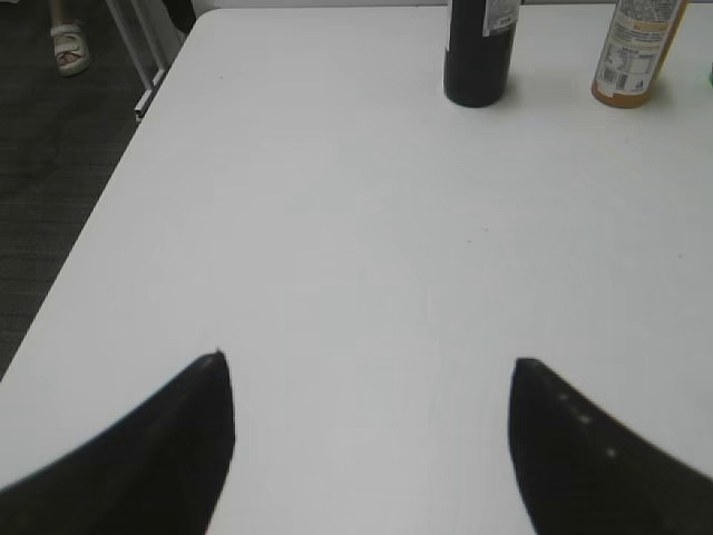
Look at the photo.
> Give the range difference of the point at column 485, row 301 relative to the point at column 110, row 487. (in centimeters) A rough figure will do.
32 cm
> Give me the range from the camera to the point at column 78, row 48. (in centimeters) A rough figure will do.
197 cm
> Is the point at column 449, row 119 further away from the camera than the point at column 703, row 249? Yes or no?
Yes
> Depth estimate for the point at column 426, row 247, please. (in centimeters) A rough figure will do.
42 cm
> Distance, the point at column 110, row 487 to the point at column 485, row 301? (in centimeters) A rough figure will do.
34 cm
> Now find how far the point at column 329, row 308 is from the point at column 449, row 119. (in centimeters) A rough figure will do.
23 cm
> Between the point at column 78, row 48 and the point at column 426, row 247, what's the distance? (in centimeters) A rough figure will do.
200 cm
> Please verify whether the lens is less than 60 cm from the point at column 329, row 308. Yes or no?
Yes
